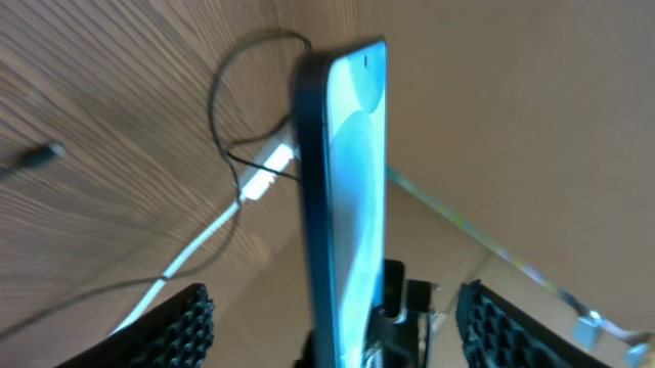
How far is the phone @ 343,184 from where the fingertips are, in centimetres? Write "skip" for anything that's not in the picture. about 3.6 cm
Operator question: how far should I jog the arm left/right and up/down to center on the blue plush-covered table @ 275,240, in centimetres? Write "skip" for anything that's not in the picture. skip
